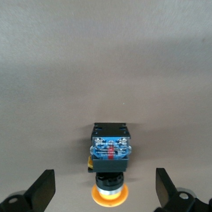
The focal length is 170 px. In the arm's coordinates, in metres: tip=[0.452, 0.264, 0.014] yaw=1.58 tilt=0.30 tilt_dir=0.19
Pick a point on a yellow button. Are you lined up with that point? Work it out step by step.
Yellow button: pixel (109, 152)
Spot straight below the gripper: (106, 172)
Error right in the picture: about 0.003 m
Error up in the picture: about 0.027 m
Picture right, in the arm's axes = (cos(yaw), sin(yaw)) = (cos(1.58), sin(1.58)) = (-0.009, 1.000)
Picture up, in the arm's axes = (-sin(yaw), cos(yaw)) = (-1.000, -0.009)
Move = error right * picture right + error up * picture up = 0.003 * (-0.009, 1.000) + 0.027 * (-1.000, -0.009) = (-0.027, 0.003) m
Goal = tip + move = (0.452, 0.264) + (-0.027, 0.003) = (0.425, 0.267) m
Length of the move = sqrt((-0.027)^2 + 0.003^2) = 0.027 m
Lined up (within 0.02 m)? 0.027 >= 0.02, so no
